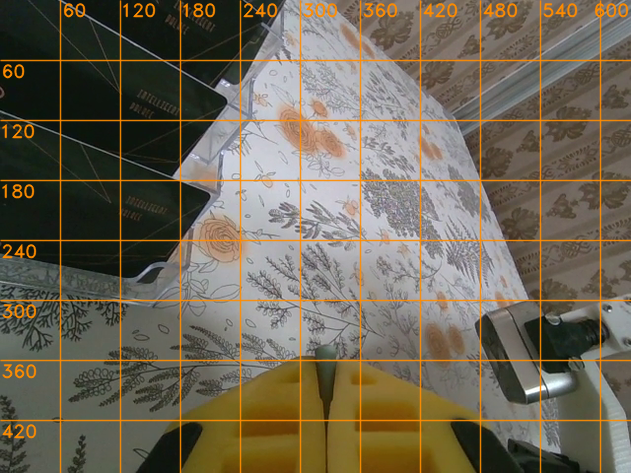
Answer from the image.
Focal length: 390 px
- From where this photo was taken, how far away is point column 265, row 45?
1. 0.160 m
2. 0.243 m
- 1. 0.160 m
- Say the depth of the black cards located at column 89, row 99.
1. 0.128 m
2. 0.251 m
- 1. 0.128 m
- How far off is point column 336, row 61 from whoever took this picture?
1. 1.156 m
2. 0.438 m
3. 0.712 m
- 2. 0.438 m
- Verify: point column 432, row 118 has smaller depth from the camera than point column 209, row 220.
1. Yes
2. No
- 2. No
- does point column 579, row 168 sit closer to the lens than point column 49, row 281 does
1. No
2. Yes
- 1. No
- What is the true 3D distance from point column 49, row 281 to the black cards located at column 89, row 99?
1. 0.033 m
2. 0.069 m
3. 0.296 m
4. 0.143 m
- 2. 0.069 m
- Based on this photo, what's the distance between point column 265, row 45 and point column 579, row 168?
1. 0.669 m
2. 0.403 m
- 1. 0.669 m
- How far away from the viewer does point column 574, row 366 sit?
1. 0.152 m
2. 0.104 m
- 1. 0.152 m
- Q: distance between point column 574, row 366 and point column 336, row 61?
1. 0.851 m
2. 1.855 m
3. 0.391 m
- 3. 0.391 m
